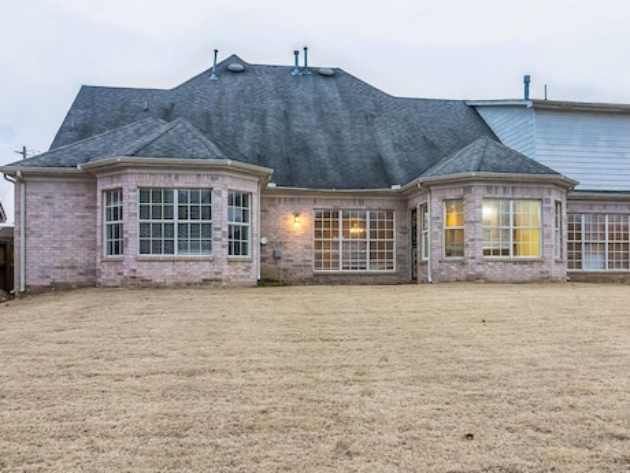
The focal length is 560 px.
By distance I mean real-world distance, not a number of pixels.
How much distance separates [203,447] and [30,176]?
1290 cm

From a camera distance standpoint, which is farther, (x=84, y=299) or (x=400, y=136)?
(x=400, y=136)

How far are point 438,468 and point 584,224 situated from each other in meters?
17.0

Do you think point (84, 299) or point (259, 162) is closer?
point (84, 299)

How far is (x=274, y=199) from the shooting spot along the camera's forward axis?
16627 mm

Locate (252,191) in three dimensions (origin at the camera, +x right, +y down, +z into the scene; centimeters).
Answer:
(-160, -118, 1456)

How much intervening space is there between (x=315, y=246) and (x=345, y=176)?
2330 millimetres

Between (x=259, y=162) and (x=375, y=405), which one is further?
(x=259, y=162)

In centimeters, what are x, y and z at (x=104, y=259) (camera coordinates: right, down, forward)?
(-503, 54, 1384)

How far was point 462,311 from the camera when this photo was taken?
8937 mm

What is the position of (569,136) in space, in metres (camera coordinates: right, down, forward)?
(8.66, -3.41, 18.54)

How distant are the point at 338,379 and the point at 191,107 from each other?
1567cm

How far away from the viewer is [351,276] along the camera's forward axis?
55.9ft

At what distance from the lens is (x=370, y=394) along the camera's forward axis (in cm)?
472

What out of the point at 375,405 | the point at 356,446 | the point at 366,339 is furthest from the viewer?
the point at 366,339

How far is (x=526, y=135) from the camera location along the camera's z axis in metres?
18.7

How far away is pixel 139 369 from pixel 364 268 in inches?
474

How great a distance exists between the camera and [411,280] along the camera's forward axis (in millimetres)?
17049

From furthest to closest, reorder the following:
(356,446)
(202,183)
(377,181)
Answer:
(377,181) > (202,183) > (356,446)

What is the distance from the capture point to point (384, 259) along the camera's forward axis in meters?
17.2

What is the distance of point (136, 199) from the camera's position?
1340cm

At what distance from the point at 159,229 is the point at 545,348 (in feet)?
31.8

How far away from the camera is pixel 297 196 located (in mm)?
16708
